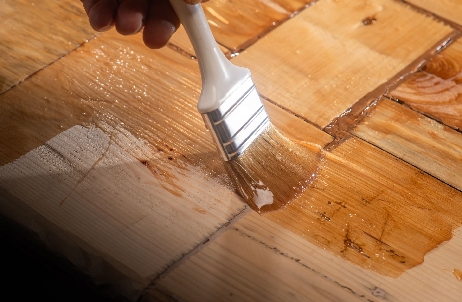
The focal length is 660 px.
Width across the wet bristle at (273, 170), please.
6.7 cm

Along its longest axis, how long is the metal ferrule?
5.5 cm

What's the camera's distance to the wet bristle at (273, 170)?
48.6 cm

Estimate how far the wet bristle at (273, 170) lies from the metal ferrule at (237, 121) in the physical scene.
4.6 cm

